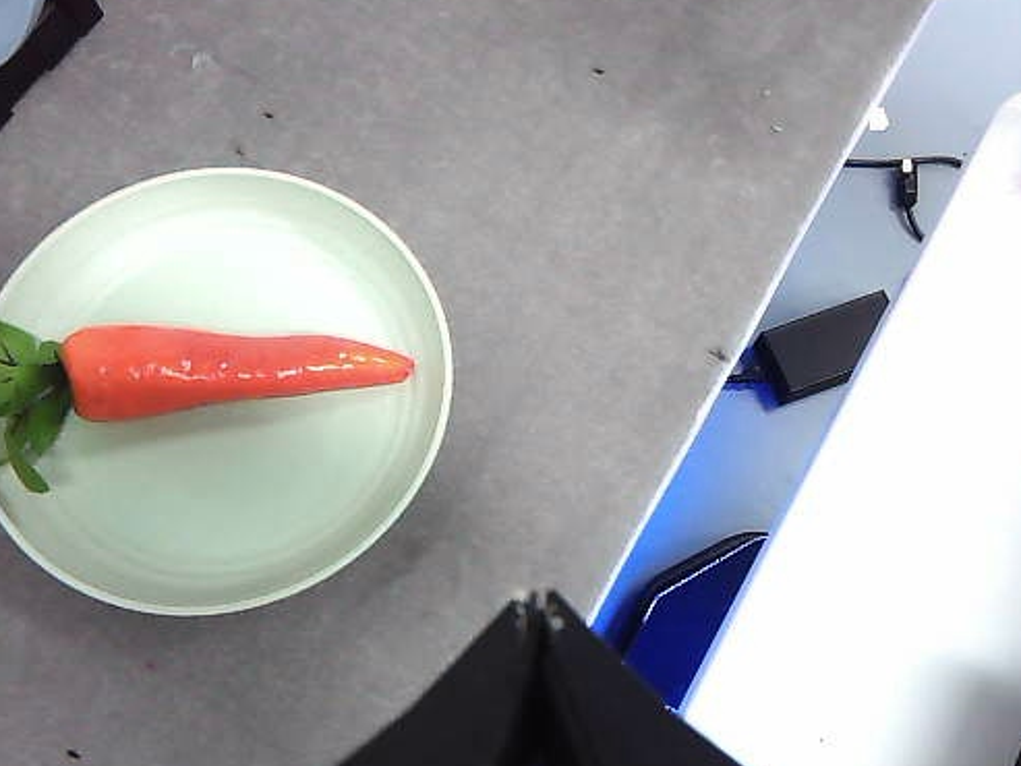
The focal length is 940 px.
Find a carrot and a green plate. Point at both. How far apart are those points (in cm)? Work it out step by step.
Carrot: pixel (110, 371), depth ≈ 37.7 cm
Green plate: pixel (212, 510), depth ≈ 39.7 cm
Gap in the image plane ≈ 6.6 cm
Depth gap = 39.7 - 37.7 = 2.0 cm
Total distance = √(gap in the image plane² + depth gap²) = √(6.6² + 2.0²) = 6.9 cm
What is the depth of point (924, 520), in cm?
40.7
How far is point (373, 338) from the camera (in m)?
0.422
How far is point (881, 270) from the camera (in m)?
1.244
